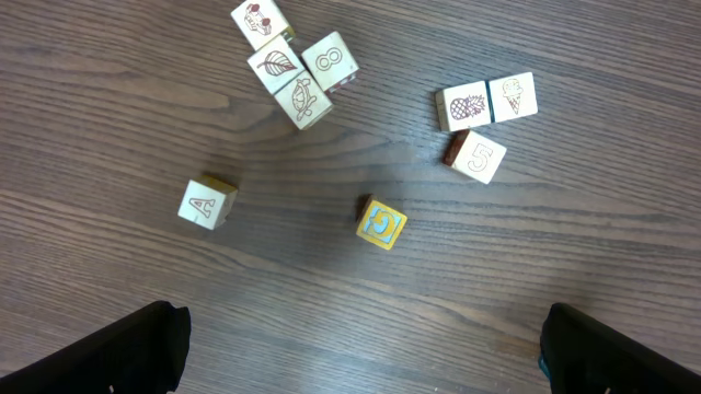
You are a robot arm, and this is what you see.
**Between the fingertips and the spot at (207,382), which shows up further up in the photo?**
The fingertips are further up in the photo.

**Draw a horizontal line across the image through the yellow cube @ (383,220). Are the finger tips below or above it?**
The finger tips appear below the yellow cube @ (383,220) in the image.

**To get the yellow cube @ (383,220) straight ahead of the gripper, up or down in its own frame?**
Move down.

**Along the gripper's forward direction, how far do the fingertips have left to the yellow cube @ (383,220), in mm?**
The yellow cube @ (383,220) is 160 millimeters ahead.

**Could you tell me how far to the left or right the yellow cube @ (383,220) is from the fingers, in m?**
0.024 meters right, roughly.

